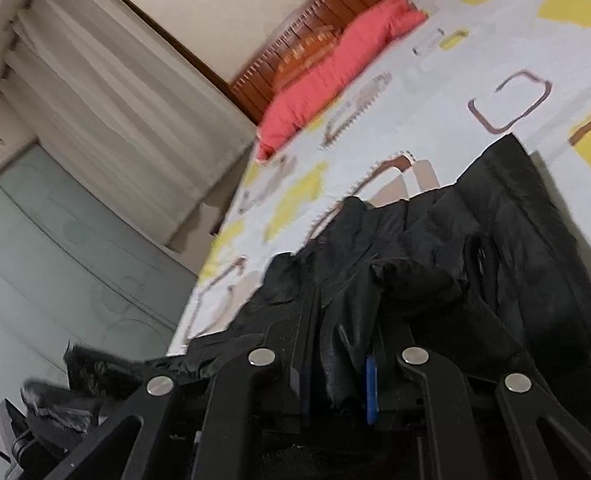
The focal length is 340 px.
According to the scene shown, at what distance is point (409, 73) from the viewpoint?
2.225 ft

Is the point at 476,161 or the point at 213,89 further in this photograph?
the point at 213,89

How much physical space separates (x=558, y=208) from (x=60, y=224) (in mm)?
2623

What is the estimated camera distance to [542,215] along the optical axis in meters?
0.189

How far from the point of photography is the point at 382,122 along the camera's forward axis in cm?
62.1

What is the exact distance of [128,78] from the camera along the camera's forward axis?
5.413 ft

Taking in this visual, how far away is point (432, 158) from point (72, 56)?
7.384 feet

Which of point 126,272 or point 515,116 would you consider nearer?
point 515,116

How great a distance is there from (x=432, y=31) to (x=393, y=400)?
0.981m

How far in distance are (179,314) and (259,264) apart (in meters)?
1.930

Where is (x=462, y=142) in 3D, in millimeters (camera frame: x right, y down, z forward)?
(206, -119, 368)

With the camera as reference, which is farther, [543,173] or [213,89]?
[213,89]

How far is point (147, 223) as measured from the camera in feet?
7.822

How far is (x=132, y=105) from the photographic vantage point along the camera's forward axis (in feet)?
5.767

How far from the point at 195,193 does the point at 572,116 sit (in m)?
2.013

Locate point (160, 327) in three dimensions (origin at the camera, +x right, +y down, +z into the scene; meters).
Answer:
(-0.964, 0.628, 2.212)

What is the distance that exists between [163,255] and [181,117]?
3.890 ft

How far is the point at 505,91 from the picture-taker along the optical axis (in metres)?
0.346

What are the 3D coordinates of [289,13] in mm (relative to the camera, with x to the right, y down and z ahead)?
(-65, -1132, 1427)

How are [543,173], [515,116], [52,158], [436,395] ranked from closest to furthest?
[436,395] < [543,173] < [515,116] < [52,158]

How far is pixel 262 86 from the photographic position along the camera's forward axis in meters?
1.654

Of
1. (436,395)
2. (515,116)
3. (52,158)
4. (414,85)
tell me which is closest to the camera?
(436,395)

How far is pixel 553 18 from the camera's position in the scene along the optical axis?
319 millimetres
